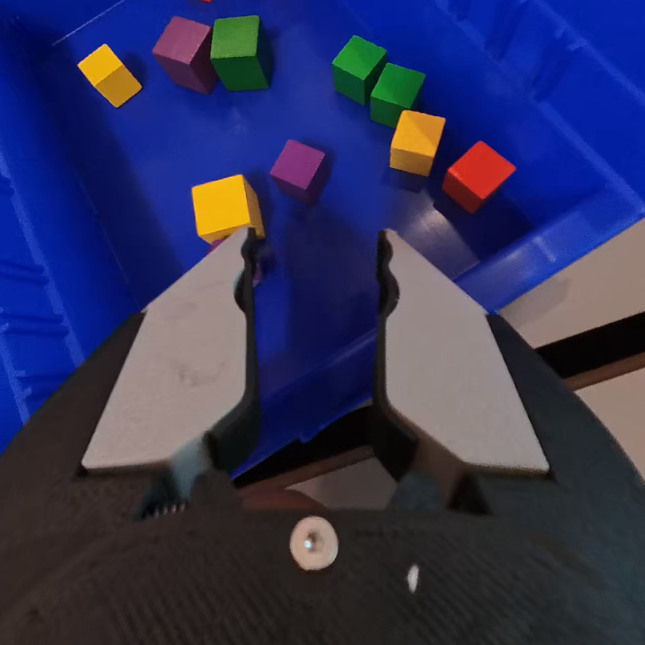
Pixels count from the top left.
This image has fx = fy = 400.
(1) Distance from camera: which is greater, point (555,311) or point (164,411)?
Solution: Point (555,311)
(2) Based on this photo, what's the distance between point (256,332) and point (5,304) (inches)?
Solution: 3.8 inches
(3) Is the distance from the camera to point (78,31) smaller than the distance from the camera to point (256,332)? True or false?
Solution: False
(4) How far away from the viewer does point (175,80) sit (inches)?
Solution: 8.1 inches
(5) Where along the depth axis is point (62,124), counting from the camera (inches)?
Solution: 8.6 inches
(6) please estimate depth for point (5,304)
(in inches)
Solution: 5.2 inches
